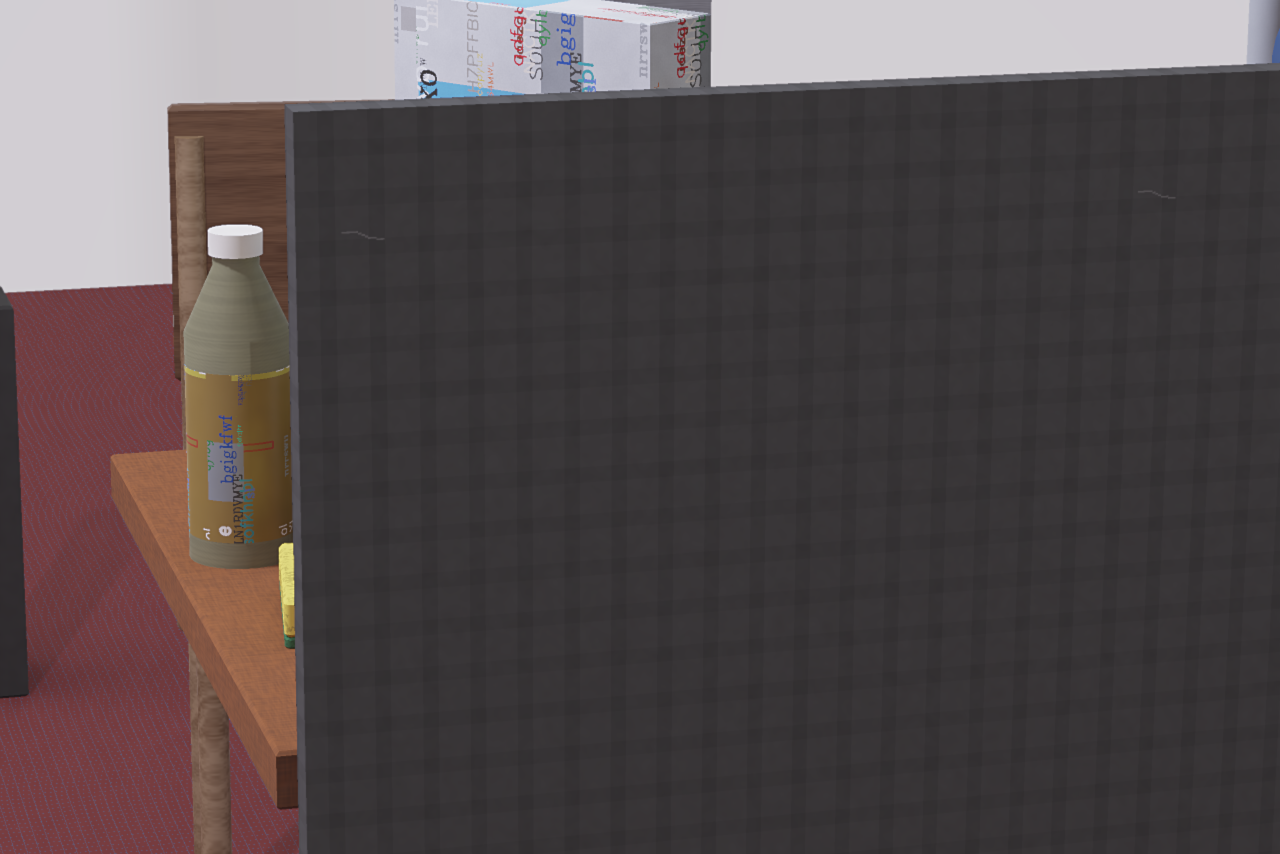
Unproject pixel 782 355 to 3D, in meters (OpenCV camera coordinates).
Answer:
(0.064, -0.032, 1.617)

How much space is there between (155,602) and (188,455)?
110.41 inches

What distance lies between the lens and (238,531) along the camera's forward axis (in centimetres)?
202.2

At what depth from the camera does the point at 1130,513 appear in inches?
66.32

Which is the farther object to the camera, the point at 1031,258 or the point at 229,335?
the point at 229,335

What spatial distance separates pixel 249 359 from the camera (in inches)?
78.67

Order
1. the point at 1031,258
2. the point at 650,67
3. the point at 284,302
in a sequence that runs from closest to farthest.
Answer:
1. the point at 1031,258
2. the point at 650,67
3. the point at 284,302

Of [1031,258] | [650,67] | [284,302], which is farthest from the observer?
[284,302]

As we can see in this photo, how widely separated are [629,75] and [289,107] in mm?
442

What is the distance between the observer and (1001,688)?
168.8 centimetres

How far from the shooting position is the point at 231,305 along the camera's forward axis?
6.554ft

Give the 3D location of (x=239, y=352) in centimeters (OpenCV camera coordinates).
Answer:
(-22.0, -4.1, 199.6)

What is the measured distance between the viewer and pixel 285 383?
79.47 inches

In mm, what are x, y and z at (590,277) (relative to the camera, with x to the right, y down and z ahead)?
(-22, -65, 1583)

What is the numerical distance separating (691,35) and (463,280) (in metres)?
0.438

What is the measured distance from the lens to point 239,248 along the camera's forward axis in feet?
6.550

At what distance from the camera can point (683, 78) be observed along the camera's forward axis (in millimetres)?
1967

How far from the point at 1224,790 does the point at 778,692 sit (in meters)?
0.236

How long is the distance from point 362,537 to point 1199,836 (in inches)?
17.48

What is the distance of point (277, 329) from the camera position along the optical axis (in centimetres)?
200.8

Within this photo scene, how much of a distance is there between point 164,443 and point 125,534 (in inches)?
19.55

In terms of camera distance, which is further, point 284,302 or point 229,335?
point 284,302

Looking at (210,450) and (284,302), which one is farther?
(284,302)
